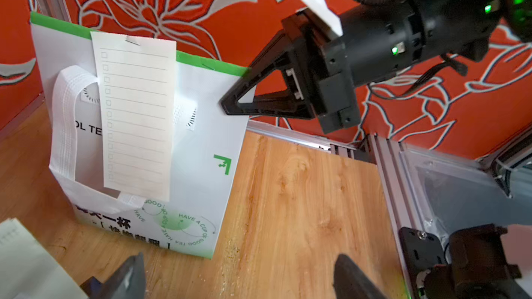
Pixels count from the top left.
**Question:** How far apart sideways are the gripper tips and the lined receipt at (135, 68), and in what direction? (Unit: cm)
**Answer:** left: 9.0

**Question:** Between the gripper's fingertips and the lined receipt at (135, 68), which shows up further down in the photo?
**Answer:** the gripper's fingertips

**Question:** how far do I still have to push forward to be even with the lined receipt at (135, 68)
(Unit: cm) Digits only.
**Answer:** 15.4

